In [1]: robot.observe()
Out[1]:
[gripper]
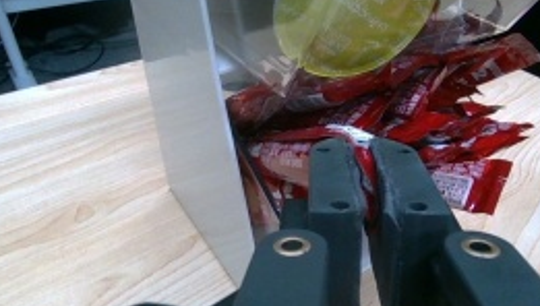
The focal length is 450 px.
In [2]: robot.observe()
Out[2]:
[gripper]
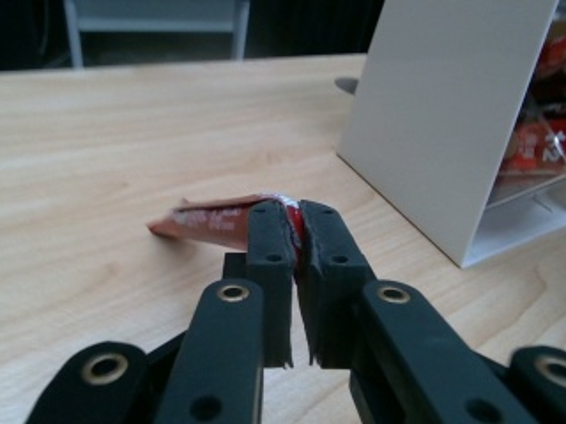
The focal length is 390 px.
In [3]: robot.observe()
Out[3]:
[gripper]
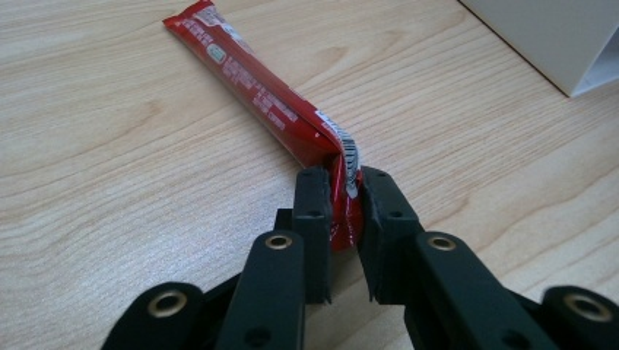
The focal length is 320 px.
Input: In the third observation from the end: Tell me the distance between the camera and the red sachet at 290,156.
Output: 6.3 inches
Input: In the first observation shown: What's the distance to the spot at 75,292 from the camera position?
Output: 9.6 inches
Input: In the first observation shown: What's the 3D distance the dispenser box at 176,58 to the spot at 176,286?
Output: 4.8 inches
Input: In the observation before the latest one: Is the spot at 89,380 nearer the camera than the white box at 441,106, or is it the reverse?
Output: The spot at 89,380
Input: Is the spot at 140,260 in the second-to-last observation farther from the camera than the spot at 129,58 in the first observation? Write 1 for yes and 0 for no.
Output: 0
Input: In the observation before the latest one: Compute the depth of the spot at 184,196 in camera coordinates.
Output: 9.0 inches
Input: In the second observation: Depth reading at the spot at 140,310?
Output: 6.5 inches
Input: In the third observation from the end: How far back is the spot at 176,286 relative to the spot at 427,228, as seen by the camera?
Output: 6.7 inches
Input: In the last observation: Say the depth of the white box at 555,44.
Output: 5.9 inches
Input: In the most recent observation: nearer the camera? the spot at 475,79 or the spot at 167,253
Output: The spot at 167,253
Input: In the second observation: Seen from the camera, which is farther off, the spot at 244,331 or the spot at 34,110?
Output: The spot at 34,110
